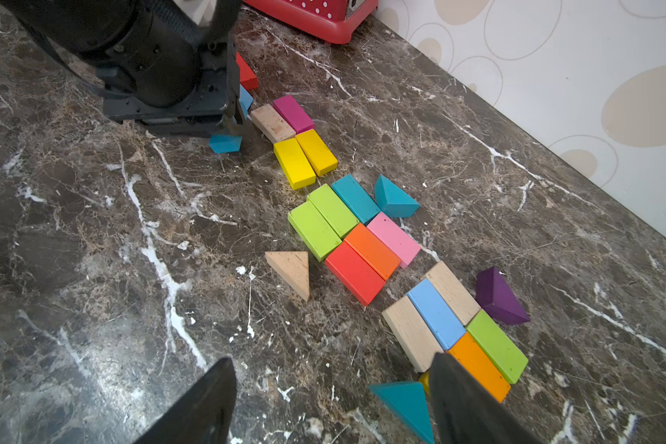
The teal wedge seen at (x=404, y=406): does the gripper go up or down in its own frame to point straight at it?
You'd move down.
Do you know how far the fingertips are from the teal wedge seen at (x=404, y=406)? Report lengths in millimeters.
Estimated at 147 mm.
